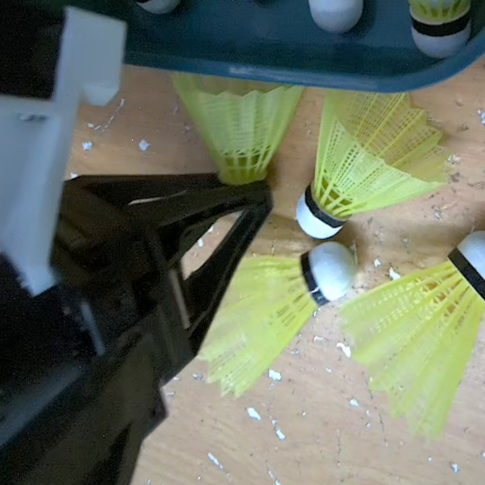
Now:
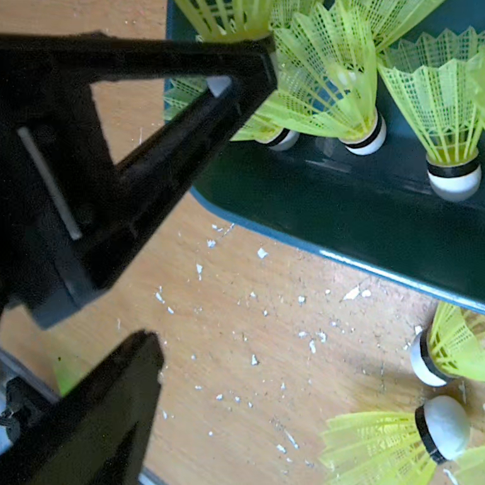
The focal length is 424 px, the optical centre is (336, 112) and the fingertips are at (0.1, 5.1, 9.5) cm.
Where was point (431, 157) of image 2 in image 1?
out of view
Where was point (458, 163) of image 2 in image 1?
out of view
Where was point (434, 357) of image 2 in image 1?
[323, 206]
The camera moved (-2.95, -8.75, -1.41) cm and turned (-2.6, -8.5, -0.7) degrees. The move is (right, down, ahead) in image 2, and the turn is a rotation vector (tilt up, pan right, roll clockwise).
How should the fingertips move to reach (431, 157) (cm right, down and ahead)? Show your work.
In image 1: out of view, so can't triangulate
Estimated depth ~ 21.0 cm
Right of the camera = (x - centre x) * depth / focal length = (431 - 336) * 21.0 / 424 = 4.7 cm
Down from the camera = (y - centre y) * depth / focal length = (157 - 112) * 21.0 / 424 = 2.2 cm
From the fingertips = (right, down, depth) - fingertips = (4.7, 2.2, 21.0) - (0.1, 5.1, 9.5) = (4.6, -2.9, 11.5) cm
If I closed now, would that point be between the fingertips? no
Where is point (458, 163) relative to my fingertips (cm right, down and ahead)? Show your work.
In image 1: out of view, so can't triangulate
Estimated depth ~ 20.4 cm
Right of the camera ~ 5.9 cm
Down from the camera ~ 2.3 cm
From the fingertips = (right, down, depth) - fingertips = (5.9, 2.3, 20.4) - (0.1, 5.1, 9.5) = (5.8, -2.8, 10.9) cm
If I closed now, would that point be between the fingertips? no
